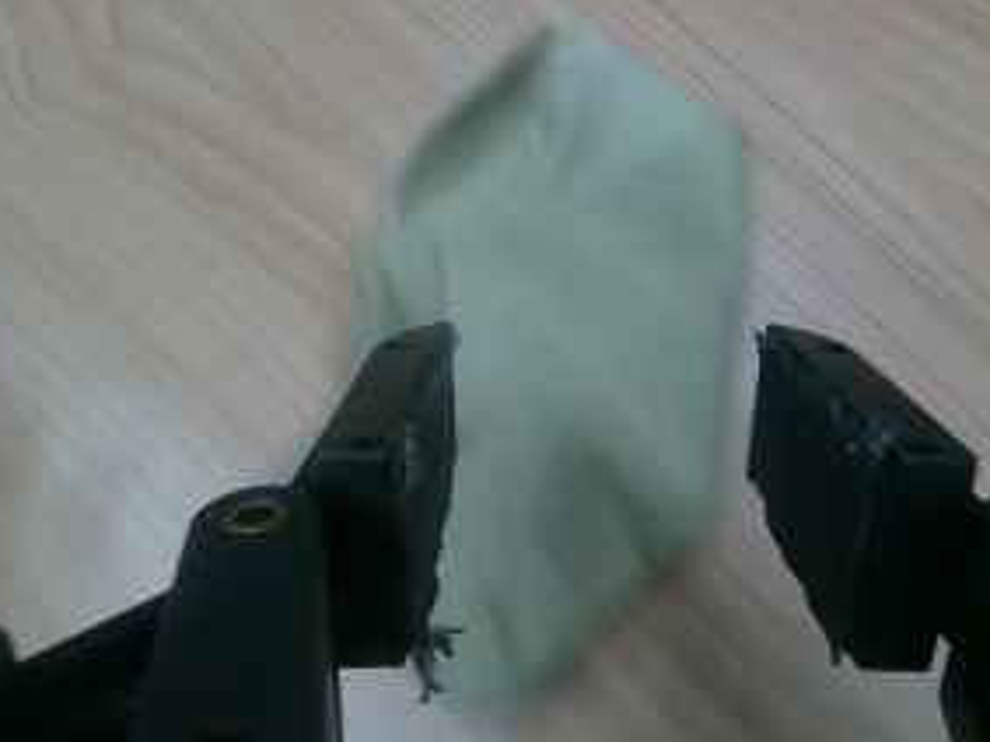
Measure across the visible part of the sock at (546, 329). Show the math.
Physical span ≈ 15.6 cm
Edge pixels: (507, 706), (577, 34)
Span in the image = √((577 − 507)² + (706 − 34)²) = 676 px
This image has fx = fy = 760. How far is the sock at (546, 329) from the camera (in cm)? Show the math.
Distance from the camera = focal length × physical span / span in the image = 760 × 15.6 / 676 = 17.5 cm
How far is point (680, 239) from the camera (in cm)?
17.0
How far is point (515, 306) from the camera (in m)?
0.167
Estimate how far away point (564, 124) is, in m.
0.183
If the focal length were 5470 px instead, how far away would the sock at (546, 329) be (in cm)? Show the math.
Distance from the camera = focal length × physical span / span in the image = 5470 × 15.6 / 676 = 126.2 cm
